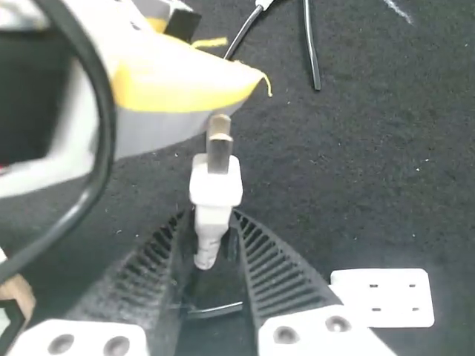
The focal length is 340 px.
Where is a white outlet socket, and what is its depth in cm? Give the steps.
Position in the image: (388, 297)
Edges: (382, 268), (382, 327)
Size in pixels = 327 - 268 = 59 px
Actual size ≈ 3.0 cm
Distance from the camera = focal length * actual size / size in pixels = 340 * 3.0 / 59 = 17.3 cm
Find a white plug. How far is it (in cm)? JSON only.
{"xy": [215, 193], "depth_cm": 10.8}
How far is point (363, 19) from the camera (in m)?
0.260
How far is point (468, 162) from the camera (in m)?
0.230
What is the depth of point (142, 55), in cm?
8.3
